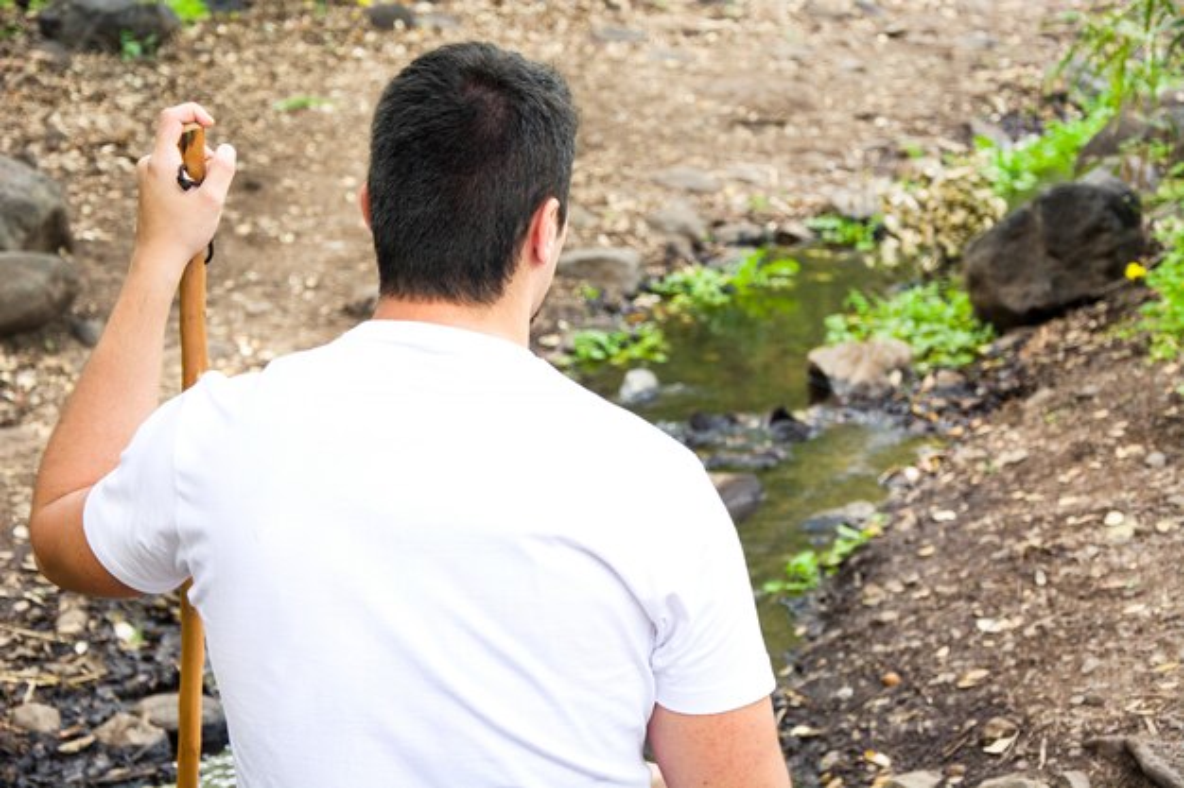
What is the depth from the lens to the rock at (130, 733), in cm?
479.7
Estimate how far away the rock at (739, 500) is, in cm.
647.7
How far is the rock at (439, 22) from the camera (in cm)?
1207.0
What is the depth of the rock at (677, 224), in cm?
960.2
